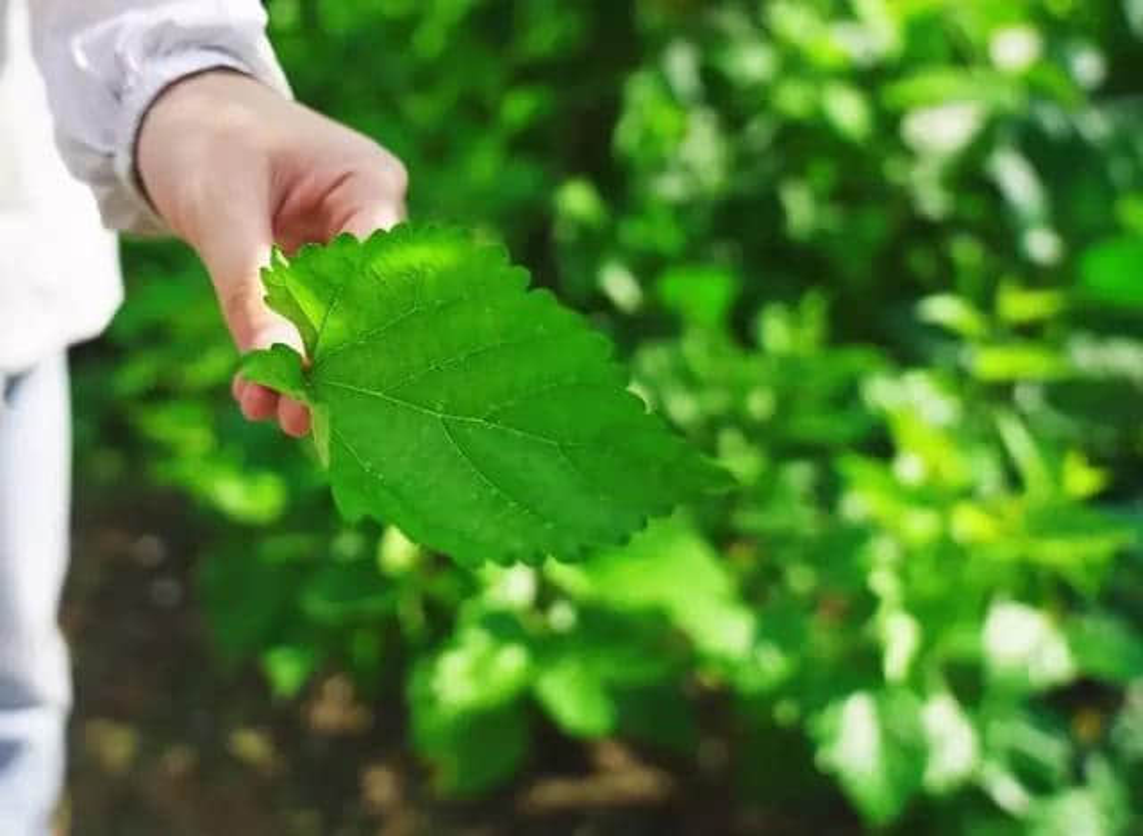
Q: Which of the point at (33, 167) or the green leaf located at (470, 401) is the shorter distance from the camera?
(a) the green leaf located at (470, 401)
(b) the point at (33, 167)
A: (a) the green leaf located at (470, 401)
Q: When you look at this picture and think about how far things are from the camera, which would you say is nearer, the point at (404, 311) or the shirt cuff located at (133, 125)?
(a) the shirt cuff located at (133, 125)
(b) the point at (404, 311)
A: (b) the point at (404, 311)
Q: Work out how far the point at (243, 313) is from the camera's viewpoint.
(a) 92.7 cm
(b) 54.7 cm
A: (a) 92.7 cm
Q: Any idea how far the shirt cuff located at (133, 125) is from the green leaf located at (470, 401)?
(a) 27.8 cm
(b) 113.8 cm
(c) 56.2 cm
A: (a) 27.8 cm
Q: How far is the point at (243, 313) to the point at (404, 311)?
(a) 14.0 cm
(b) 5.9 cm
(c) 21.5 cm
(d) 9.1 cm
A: (a) 14.0 cm
